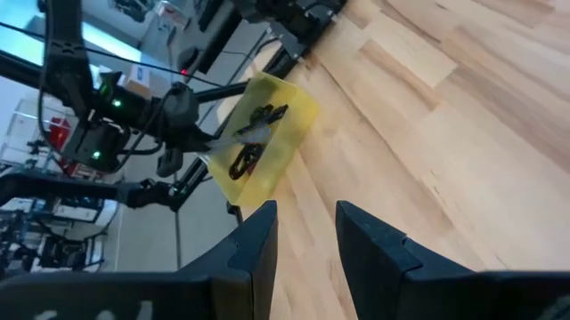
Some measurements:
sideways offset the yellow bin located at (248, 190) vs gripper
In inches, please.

3.0 in left.

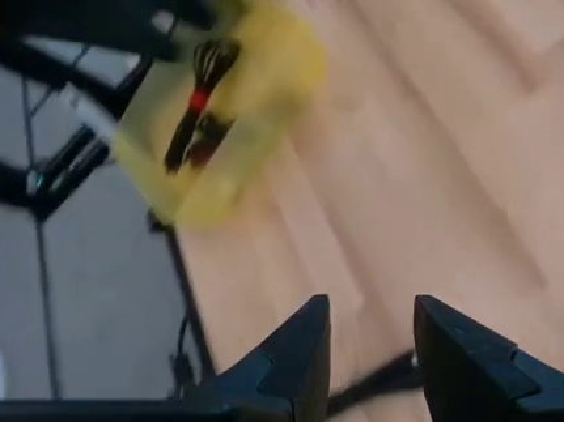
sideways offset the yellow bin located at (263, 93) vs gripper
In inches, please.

3.3 in left.

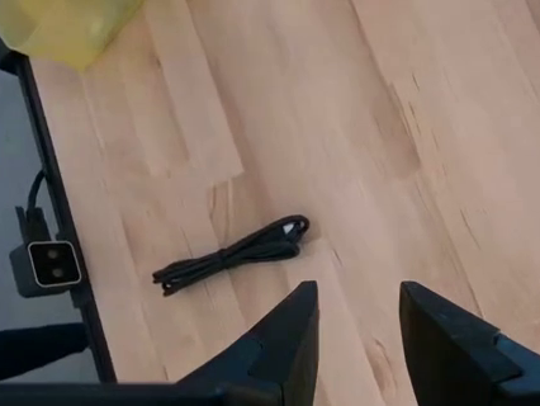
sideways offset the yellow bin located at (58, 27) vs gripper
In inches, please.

9.8 in left.

